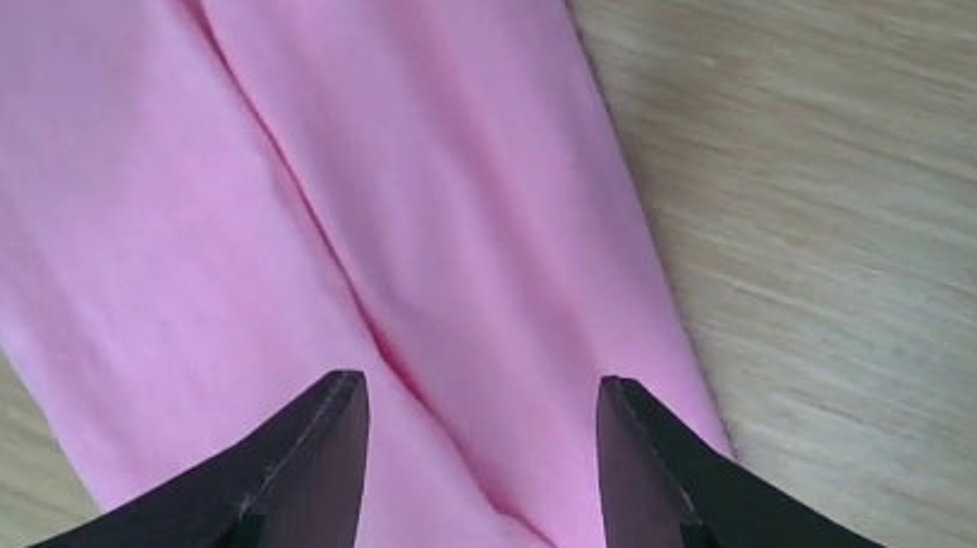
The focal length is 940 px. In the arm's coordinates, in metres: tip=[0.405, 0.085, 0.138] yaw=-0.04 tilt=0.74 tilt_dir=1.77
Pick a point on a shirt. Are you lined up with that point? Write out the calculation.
Shirt: at (274, 70)
Going straight down, the gripper lands at: (574, 280)
Error right in the picture: about -0.089 m
Error up in the picture: about 0.059 m
Picture right, in the arm's axes = (cos(yaw), sin(yaw)) = (cos(-0.04), sin(-0.04)) = (0.999, -0.040)
Picture up, in the arm's axes = (-sin(yaw), cos(yaw)) = (0.040, 0.999)
Move = error right * picture right + error up * picture up = -0.089 * (0.999, -0.040) + 0.059 * (0.040, 0.999) = (-0.087, 0.063) m
New position = tip + move = (0.405, 0.085) + (-0.087, 0.063) = (0.318, 0.148) m
Distance to move = sqrt((-0.087)^2 + 0.063^2) = 0.107 m
Lined up (within 0.02 m)? 0.107 >= 0.02, so no
